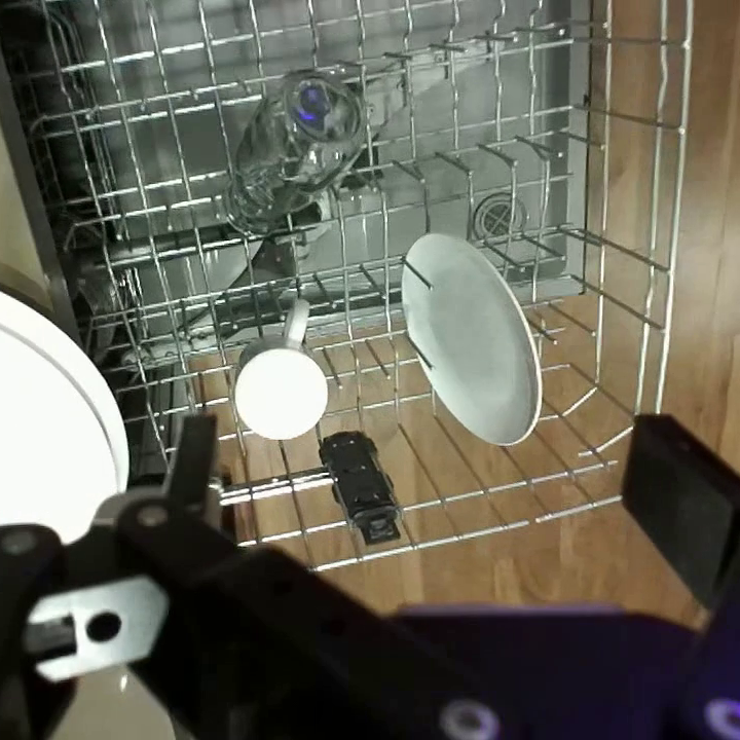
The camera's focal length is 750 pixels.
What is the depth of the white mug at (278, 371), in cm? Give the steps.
Physical span ≈ 7.5 cm
Edges: (232, 382), (317, 363)
Apparent span = √((317 - 232)² + (382 - 363)²) = 87 px
Depth = focal length × physical span / apparent span = 750 × 7.5 / 87 = 64.7 cm
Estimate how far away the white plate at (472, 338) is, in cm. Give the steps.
Physical span ≈ 20.1 cm
Edges: (421, 236), (522, 441)
Apparent span = √((522 - 421)² + (441 - 236)²) = 229 px
Depth = focal length × physical span / apparent span = 750 × 20.1 / 229 = 65.8 cm
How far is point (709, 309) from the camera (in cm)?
150.1
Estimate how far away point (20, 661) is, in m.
0.09
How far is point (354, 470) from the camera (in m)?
0.76
